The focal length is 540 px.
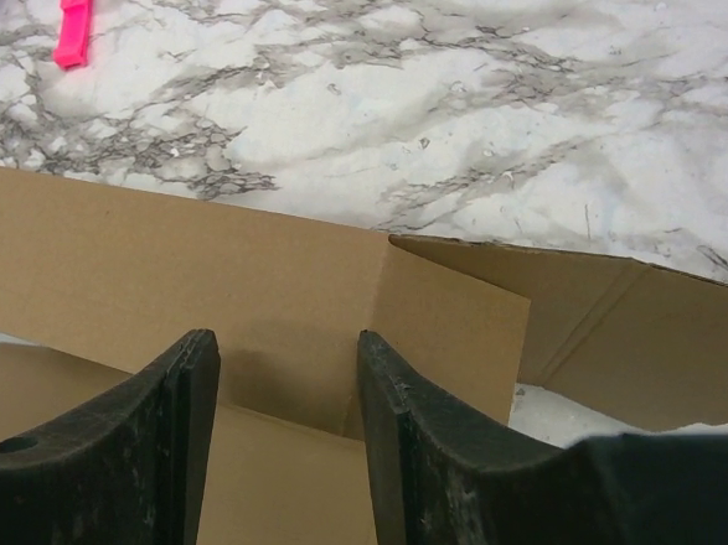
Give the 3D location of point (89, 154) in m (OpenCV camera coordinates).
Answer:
(-0.219, -0.095, 0.409)

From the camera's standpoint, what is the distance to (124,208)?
0.583 ft

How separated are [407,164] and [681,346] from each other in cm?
20.9

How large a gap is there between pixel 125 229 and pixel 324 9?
30.0 cm

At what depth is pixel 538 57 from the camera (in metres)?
0.36

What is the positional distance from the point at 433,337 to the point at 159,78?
356mm

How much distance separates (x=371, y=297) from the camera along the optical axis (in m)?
0.16

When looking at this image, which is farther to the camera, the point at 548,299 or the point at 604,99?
the point at 604,99

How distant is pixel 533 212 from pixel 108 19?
387mm

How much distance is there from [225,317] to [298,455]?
0.19 metres

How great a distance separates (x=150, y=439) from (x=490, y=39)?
36.5cm

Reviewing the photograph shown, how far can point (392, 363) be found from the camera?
0.12m

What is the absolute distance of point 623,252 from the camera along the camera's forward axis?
323 mm

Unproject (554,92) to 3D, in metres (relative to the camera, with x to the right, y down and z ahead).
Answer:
(0.120, -0.115, 0.357)

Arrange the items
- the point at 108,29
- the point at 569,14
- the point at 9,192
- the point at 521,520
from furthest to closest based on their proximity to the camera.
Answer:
the point at 108,29
the point at 569,14
the point at 9,192
the point at 521,520

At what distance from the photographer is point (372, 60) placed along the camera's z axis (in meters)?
0.39

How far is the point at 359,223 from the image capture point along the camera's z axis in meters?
0.35

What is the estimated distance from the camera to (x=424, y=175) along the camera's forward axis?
0.36 m

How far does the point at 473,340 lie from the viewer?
176 millimetres

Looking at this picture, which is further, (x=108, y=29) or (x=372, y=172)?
(x=108, y=29)

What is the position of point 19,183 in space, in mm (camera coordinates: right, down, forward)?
(-129, -33, 187)

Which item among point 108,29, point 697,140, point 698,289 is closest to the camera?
point 698,289

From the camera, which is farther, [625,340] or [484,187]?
[484,187]
